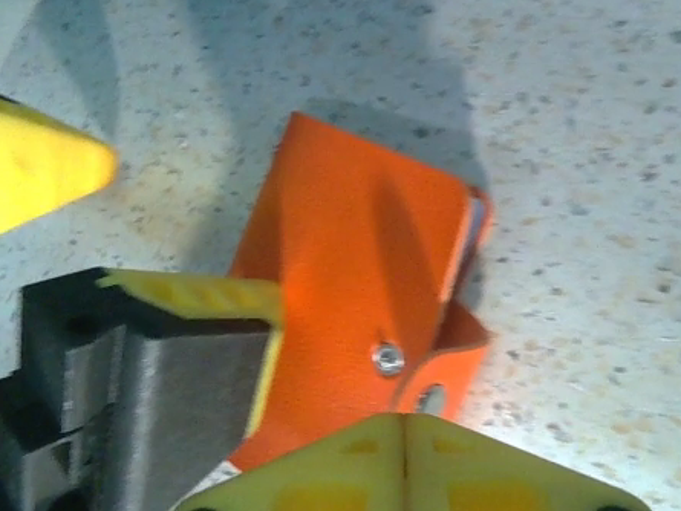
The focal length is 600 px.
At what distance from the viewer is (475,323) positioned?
15.7 cm

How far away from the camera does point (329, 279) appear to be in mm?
165

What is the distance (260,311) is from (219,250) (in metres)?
0.065

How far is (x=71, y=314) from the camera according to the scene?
4.48 inches

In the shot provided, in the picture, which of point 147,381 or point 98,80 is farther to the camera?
point 98,80

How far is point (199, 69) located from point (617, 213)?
0.152m

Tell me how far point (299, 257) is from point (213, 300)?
0.036 m

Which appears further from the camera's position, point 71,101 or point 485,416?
point 71,101

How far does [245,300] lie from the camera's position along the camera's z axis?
0.151m

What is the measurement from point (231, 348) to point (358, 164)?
6.0 cm

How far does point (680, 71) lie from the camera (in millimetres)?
135

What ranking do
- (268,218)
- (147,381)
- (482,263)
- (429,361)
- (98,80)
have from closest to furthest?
(147,381) → (429,361) → (482,263) → (268,218) → (98,80)

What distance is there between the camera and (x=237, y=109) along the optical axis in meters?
0.207

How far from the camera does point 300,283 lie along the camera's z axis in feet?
0.562

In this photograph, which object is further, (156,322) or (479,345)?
(479,345)

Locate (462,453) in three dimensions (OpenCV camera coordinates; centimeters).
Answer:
(1.6, 2.5, 7.6)

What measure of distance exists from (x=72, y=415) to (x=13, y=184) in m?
0.120

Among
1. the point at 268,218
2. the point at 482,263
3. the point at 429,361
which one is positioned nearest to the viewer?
the point at 429,361

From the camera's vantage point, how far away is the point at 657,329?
0.136 meters

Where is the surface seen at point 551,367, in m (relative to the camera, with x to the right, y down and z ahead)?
(0.053, 0.029, 0.149)

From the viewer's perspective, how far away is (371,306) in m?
0.157

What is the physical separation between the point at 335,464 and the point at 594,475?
9.6 centimetres

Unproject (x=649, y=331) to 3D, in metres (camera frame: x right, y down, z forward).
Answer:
(0.073, 0.018, 0.137)
